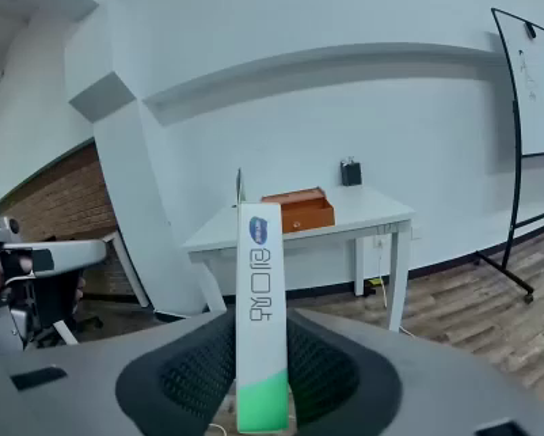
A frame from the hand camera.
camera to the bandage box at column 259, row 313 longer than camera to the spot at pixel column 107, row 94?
No.
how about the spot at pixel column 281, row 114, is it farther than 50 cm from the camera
Yes.
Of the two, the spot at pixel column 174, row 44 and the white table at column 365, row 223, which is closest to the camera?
The white table at column 365, row 223.
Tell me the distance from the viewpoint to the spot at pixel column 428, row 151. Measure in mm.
~1189 mm.
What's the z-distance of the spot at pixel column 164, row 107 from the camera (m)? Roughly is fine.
~1.20 m.
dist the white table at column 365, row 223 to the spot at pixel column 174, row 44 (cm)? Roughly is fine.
~143 cm.
